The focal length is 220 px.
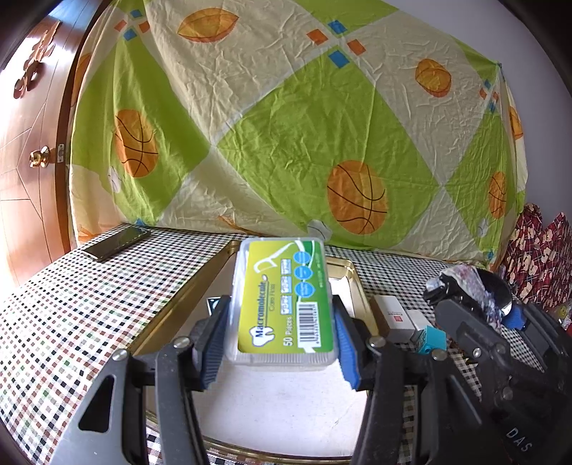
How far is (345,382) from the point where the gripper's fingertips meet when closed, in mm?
120

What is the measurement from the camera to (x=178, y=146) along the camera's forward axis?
1.303ft

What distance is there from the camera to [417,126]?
1.247 feet

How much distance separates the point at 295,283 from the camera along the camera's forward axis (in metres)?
0.111

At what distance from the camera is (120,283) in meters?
0.257

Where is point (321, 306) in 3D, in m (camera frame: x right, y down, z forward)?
(0.020, 0.030, 0.101)

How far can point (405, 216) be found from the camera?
460mm

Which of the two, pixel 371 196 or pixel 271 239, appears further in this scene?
pixel 371 196

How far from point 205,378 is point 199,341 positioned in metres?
0.016

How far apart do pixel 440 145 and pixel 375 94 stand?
212 millimetres

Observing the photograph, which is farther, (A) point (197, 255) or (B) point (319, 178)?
(B) point (319, 178)

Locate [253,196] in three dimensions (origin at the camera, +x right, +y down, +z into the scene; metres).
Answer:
(-0.056, -0.103, 0.457)

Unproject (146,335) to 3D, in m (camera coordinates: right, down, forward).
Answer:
(-0.109, 0.074, 0.143)

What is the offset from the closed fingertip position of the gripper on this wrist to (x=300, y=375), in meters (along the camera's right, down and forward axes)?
(0.019, 0.086, 0.045)

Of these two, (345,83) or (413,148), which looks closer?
(345,83)

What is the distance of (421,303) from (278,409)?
312mm

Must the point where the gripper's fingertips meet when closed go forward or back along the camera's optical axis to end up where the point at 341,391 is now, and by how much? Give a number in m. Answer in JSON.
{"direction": "forward", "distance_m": 0.028}

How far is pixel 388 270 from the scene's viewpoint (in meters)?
0.432

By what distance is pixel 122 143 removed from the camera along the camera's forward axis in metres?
0.361

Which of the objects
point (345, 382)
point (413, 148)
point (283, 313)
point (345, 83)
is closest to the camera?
point (283, 313)

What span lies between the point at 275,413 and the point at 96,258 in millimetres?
375

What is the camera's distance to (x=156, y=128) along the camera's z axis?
0.370 m

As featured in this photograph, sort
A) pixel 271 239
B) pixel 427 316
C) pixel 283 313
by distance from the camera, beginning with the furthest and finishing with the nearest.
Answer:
pixel 427 316
pixel 271 239
pixel 283 313

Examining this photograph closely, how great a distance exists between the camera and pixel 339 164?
41.6cm

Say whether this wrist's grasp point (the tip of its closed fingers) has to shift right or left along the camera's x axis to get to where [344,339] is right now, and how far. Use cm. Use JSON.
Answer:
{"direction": "right", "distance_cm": 2.8}

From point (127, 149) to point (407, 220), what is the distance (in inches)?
26.62

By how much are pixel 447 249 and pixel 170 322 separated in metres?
0.671
